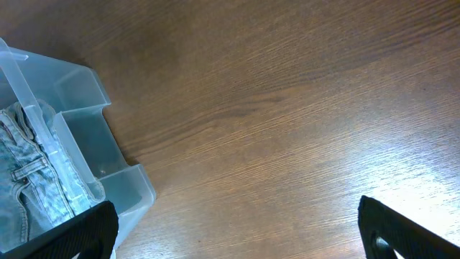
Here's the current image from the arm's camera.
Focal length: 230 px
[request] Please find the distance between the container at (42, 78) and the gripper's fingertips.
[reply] 34.5 centimeters
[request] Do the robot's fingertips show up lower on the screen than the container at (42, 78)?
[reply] yes
